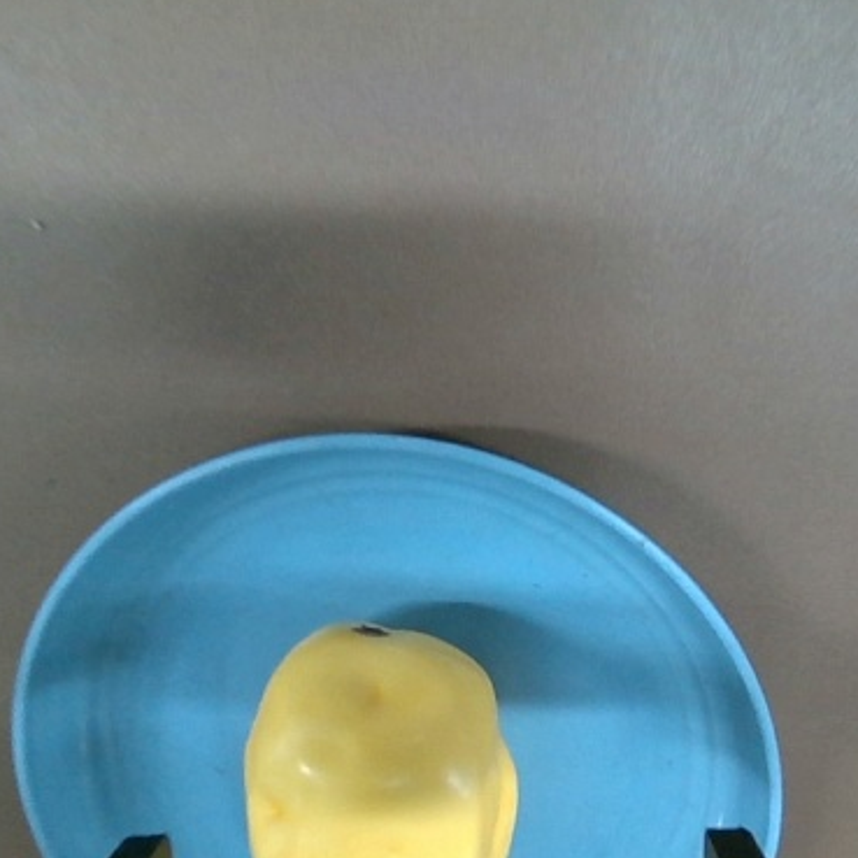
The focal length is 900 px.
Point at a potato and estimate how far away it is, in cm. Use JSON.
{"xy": [380, 805], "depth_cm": 19.8}
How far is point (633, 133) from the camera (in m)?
0.197
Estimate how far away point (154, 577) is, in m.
0.233
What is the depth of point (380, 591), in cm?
23.3
